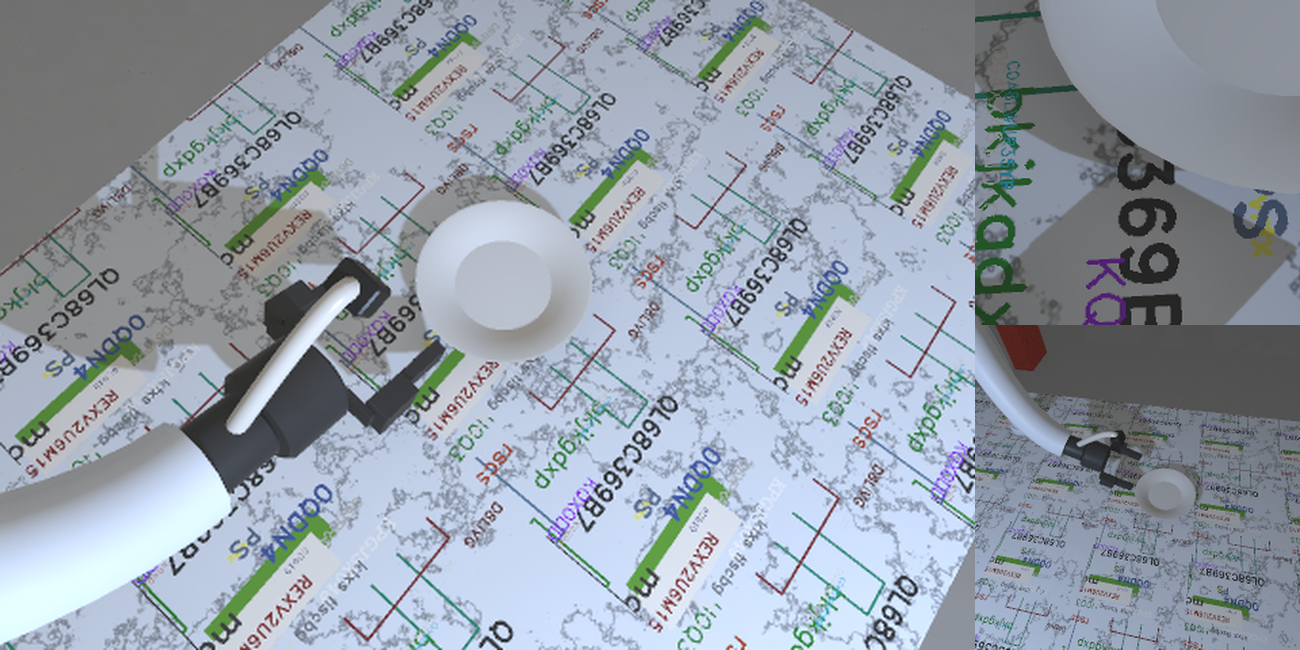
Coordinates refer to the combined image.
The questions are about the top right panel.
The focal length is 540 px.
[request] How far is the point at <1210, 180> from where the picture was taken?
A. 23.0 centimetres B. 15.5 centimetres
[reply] B
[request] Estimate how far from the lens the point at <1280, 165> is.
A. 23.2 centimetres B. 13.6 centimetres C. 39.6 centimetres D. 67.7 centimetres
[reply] B
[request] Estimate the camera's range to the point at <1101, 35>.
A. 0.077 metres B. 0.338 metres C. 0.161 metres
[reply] C
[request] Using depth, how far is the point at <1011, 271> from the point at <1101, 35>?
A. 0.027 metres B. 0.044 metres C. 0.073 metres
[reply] C
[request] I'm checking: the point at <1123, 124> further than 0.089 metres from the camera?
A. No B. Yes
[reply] B
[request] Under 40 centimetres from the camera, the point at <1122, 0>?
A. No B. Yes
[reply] B
